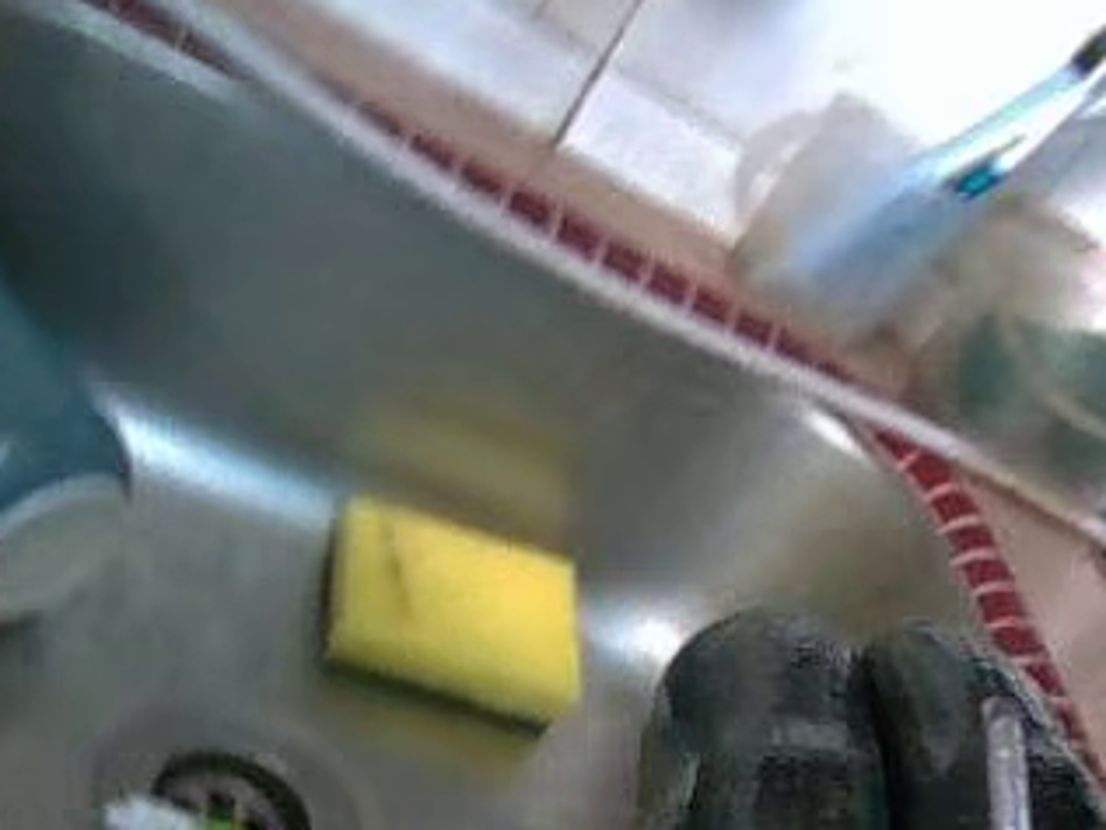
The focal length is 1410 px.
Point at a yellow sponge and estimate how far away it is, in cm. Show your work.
Position in the image: (449, 611)
Endpoints: (334, 572), (577, 650)
Span in pixels = sqrt((577 - 334)^2 + (650 - 572)^2) = 255 px
True span ≈ 9.7 cm
Distance = focal length * true span / span in pixels = 1410 * 9.7 / 255 = 53.6 cm
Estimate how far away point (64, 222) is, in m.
0.460
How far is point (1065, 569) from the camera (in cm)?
55.8
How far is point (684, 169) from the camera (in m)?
0.579
